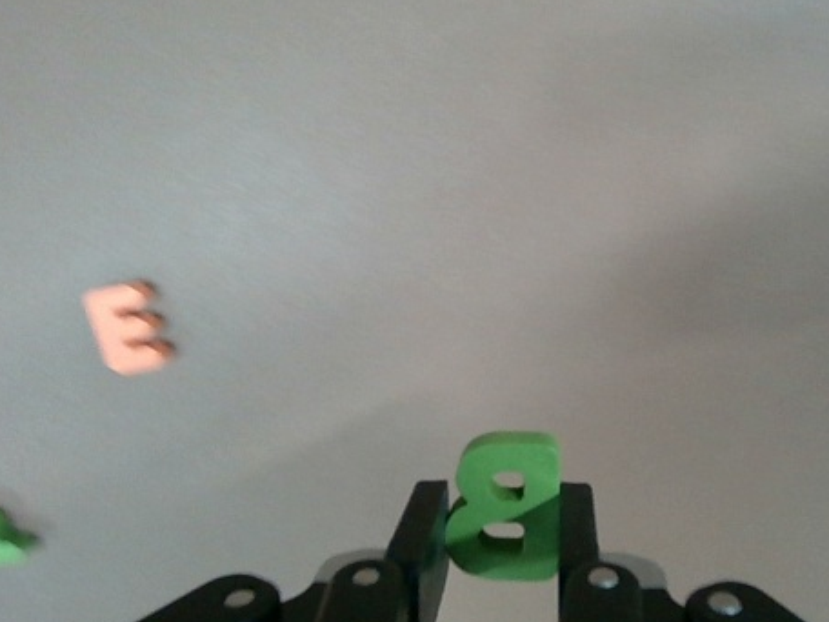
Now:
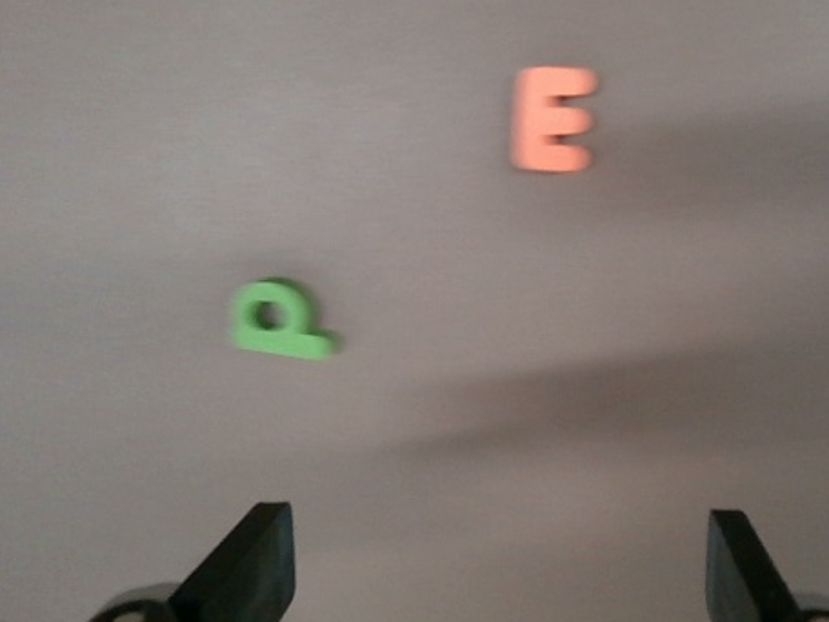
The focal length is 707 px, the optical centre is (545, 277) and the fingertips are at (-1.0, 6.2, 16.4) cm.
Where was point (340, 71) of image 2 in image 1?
out of view
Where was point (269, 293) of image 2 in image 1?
out of view
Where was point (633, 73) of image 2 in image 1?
[179, 273]
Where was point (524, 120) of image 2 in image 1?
[101, 338]
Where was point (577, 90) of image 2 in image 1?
[135, 299]
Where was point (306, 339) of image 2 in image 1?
[5, 545]
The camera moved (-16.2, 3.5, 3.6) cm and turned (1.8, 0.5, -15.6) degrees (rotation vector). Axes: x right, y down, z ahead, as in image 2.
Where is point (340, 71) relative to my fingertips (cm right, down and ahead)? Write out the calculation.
Match in image 1: out of view, so can't triangulate
Depth by eye ≈ 22.8 cm
Right of the camera = (x − centre x) × depth ÷ focal length = (340 − 545) × 22.8 ÷ 707 = -6.6 cm
Down from the camera = (y − centre y) × depth ÷ focal length = (71 − 277) × 22.8 ÷ 707 = -6.6 cm
From the fingertips = (right, down, depth) − fingertips = (-6.6, -6.6, 22.8) − (-1.0, 6.2, 16.4) = (-5.6, -12.8, 6.4) cm
Between the fingers? no
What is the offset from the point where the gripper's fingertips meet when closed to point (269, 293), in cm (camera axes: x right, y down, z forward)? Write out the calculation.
Match in image 1: out of view, so can't triangulate
Depth by eye ≈ 23.7 cm
Right of the camera = (x − centre x) × depth ÷ focal length = (269 − 545) × 23.7 ÷ 707 = -9.3 cm
Down from the camera = (y − centre y) × depth ÷ focal length = (293 − 277) × 23.7 ÷ 707 = 0.5 cm
From the fingertips = (right, down, depth) − fingertips = (-9.3, 0.5, 23.7) − (-1.0, 6.2, 16.4) = (-8.3, -5.7, 7.3) cm
Between the fingers? no
